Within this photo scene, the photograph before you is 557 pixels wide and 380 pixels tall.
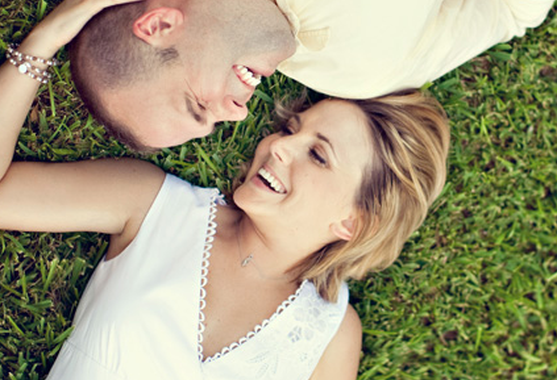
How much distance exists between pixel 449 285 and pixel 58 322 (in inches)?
61.6

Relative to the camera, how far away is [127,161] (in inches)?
105

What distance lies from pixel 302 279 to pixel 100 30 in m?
1.17

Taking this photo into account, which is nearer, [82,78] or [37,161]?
[82,78]

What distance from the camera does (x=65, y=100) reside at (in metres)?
2.69

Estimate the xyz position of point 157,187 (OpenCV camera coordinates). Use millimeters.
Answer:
(-451, -15, 2637)

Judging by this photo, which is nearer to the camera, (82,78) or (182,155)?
(82,78)

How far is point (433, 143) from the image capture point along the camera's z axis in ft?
8.44

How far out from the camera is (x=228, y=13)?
208 cm

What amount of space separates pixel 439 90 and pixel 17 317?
1881 millimetres

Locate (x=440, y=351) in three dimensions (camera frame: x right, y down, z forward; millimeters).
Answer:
(680, 677, 2793)

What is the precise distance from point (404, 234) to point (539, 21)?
1.00 m

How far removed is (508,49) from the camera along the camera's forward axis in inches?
106

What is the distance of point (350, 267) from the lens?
2663mm

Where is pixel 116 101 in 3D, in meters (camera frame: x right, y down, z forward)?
(-0.50, -0.28, 2.15)

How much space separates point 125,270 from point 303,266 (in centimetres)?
65

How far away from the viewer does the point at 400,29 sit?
2222mm

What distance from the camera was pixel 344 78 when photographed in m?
2.38

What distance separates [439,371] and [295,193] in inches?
40.2

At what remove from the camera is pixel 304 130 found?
2509 mm
